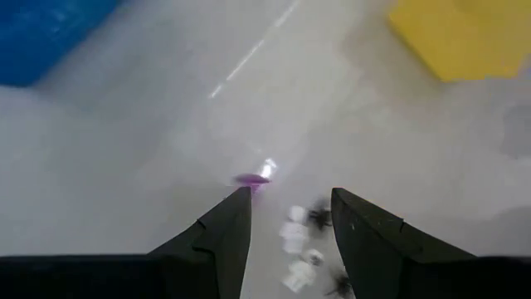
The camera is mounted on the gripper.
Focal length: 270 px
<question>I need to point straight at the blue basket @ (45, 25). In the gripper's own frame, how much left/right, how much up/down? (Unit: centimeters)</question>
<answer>12.3 cm left, 7.0 cm up</answer>
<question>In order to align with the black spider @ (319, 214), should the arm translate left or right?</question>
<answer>right</answer>
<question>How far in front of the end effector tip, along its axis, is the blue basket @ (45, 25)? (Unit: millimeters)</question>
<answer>roughly 51 mm</answer>
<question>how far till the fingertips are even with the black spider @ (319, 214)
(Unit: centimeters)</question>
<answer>roughly 8.7 cm</answer>
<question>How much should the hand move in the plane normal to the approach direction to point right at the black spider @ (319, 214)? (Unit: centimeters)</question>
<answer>3.1 cm right, 6.3 cm down</answer>
